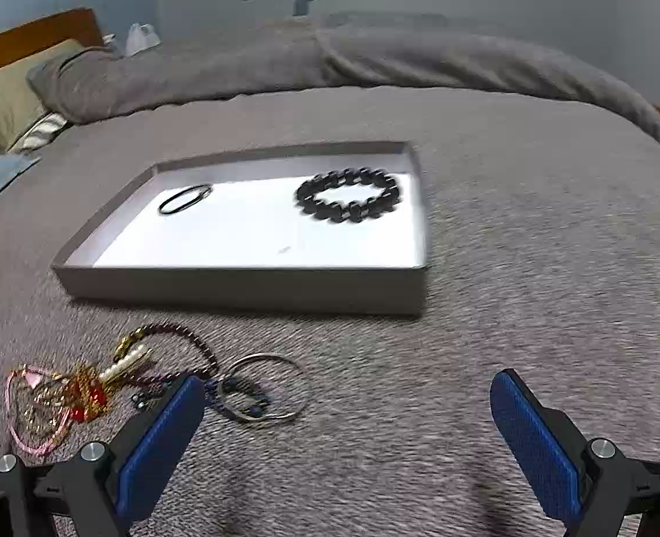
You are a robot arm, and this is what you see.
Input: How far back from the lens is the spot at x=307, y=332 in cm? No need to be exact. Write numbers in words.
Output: Twenty centimetres
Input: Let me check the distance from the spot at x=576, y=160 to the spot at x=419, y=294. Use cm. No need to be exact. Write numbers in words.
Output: Thirty-three centimetres
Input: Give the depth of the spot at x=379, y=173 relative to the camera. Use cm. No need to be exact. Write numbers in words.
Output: Thirty-two centimetres
